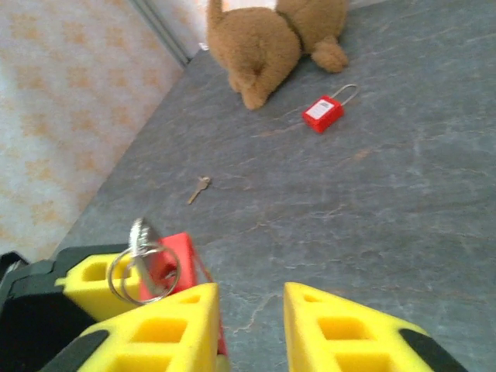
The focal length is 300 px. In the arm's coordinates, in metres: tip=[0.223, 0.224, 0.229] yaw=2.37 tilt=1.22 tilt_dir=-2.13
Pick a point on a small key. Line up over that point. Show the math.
Small key: at (205, 181)
Going straight down, the gripper lands: below the image
Offset right in the image ~ -0.196 m
Offset up in the image ~ 0.282 m
Image right, in the arm's axes = (cos(yaw), sin(yaw)) = (cos(2.37), sin(2.37)) = (-0.717, 0.697)
Image up, in the arm's axes = (-sin(yaw), cos(yaw)) = (-0.697, -0.717)
Move = offset right * image right + offset up * image up = -0.196 * (-0.717, 0.697) + 0.282 * (-0.697, -0.717) = (-0.056, -0.339) m
Target = tip + move = (0.223, 0.224) + (-0.056, -0.339) = (0.167, -0.115) m
Distance to move = sqrt((-0.056)**2 + (-0.339)**2) = 0.344 m
Lined up before moving (within 0.02 m)? 0.344 >= 0.02, so no
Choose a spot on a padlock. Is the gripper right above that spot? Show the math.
Padlock: at (326, 110)
Going straight down, the gripper lands: below the image
Offset right in the image ~ 0.013 m
Offset up in the image ~ 0.312 m
Image right, in the arm's axes = (cos(yaw), sin(yaw)) = (cos(2.37), sin(2.37)) = (-0.717, 0.697)
Image up, in the arm's axes = (-sin(yaw), cos(yaw)) = (-0.697, -0.717)
Move = offset right * image right + offset up * image up = 0.013 * (-0.717, 0.697) + 0.312 * (-0.697, -0.717) = (-0.227, -0.215) m
Target = tip + move = (0.223, 0.224) + (-0.227, -0.215) = (-0.004, 0.009) m
Distance to move = sqrt((-0.227)**2 + (-0.215)**2) = 0.313 m
Lined up (within 0.02 m)? 0.313 >= 0.02, so no
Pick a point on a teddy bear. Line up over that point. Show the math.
Teddy bear: at (259, 43)
Going straight down, the gripper lands: below the image
Offset right in the image ~ -0.048 m
Offset up in the image ~ 0.433 m
Image right, in the arm's axes = (cos(yaw), sin(yaw)) = (cos(2.37), sin(2.37)) = (-0.717, 0.697)
Image up, in the arm's axes = (-sin(yaw), cos(yaw)) = (-0.697, -0.717)
Move = offset right * image right + offset up * image up = -0.048 * (-0.717, 0.697) + 0.433 * (-0.697, -0.717) = (-0.267, -0.344) m
Target = tip + move = (0.223, 0.224) + (-0.267, -0.344) = (-0.044, -0.120) m
Distance to move = sqrt((-0.267)**2 + (-0.344)**2) = 0.435 m
Lined up before moving (within 0.02 m)? 0.435 >= 0.02, so no
